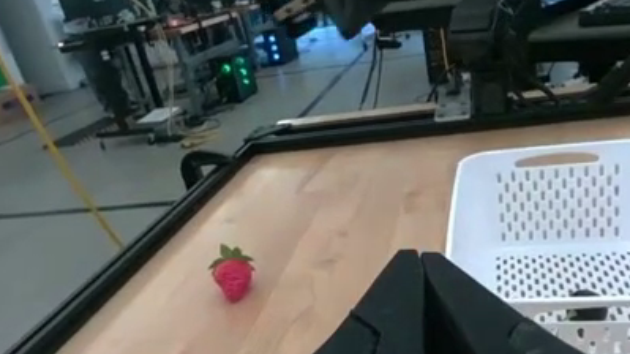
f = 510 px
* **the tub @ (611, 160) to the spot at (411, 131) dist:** 363 mm
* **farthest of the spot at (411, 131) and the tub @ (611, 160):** the spot at (411, 131)
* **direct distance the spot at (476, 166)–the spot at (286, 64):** 4674 mm
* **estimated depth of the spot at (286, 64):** 4926 mm
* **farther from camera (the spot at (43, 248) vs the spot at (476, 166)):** the spot at (43, 248)
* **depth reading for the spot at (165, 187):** 3066 mm
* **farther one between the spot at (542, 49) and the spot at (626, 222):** the spot at (542, 49)
